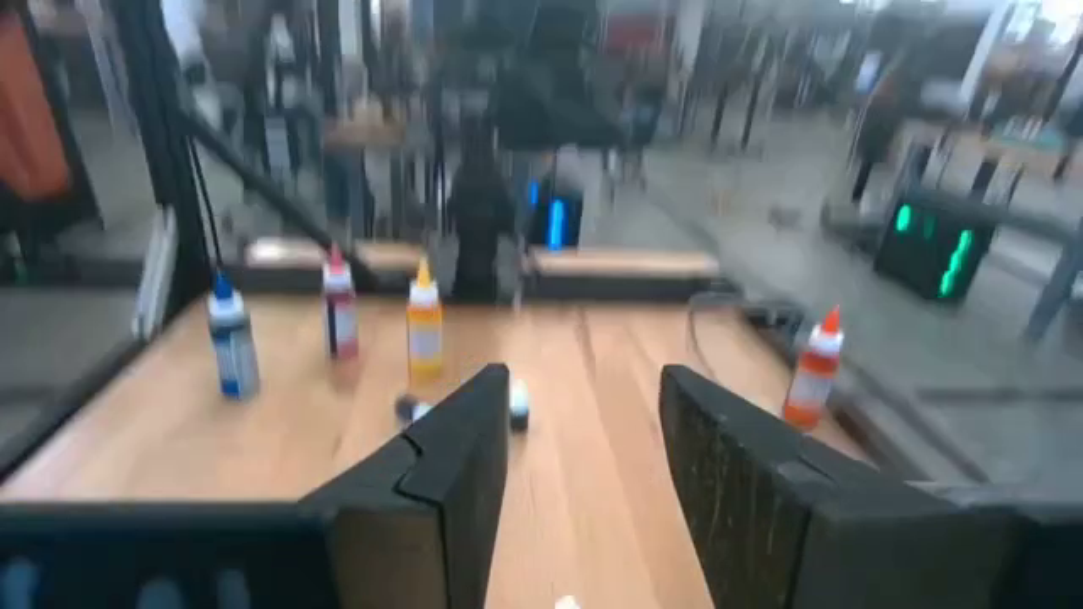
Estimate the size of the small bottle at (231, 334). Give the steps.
Actual size ~ 11.7 cm
Edge pixels: (221, 274), (242, 397)
Size in pixels = sqrt((242 - 221)**2 + (397 - 274)**2) = 125 px
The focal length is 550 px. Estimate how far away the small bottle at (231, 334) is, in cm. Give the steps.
Distance = focal length * actual size / size in pixels = 550 * 11.7 / 125 = 51.5 cm
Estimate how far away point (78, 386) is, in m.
0.49
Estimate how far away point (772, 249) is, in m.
3.28
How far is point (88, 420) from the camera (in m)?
0.46
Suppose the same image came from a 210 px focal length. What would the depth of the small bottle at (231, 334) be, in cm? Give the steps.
Distance = focal length * actual size / size in pixels = 210 * 11.7 / 125 = 19.7 cm
